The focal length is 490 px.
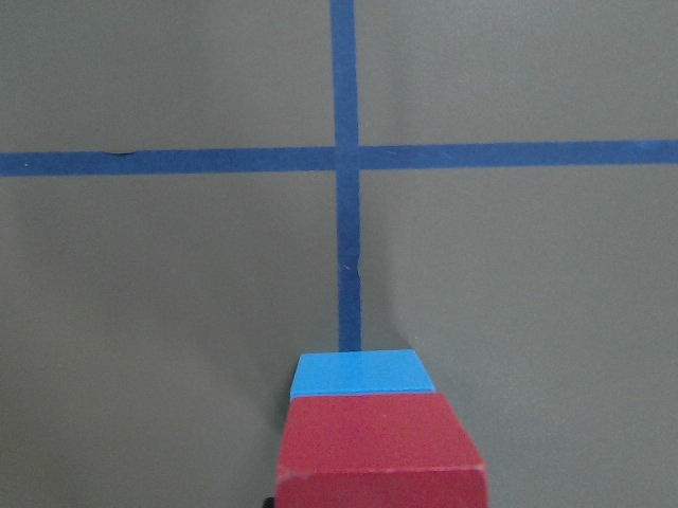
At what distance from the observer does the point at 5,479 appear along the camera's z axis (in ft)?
0.733

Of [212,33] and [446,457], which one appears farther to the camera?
[212,33]

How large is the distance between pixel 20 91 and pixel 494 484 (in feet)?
0.880

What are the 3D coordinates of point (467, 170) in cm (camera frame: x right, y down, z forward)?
(5.5, -3.6, 20.9)

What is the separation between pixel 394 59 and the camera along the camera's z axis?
0.205 meters

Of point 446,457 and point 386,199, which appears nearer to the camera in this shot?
point 446,457

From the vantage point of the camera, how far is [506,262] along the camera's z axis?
8.36 inches

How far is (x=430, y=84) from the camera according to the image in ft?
0.674

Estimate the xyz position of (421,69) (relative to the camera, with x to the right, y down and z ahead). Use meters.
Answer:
(0.034, -0.078, 0.205)

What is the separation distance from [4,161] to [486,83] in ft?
0.680

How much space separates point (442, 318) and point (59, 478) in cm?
18.8

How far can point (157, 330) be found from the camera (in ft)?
0.710

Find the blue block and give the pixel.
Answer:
[362,373]

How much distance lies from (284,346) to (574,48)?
6.93 inches

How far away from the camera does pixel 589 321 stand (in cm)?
21.4

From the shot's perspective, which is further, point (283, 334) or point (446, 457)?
point (283, 334)

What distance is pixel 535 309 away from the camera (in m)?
0.214

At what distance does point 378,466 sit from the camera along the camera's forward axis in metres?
0.118

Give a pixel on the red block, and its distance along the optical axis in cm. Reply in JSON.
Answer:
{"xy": [380, 446], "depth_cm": 12.7}
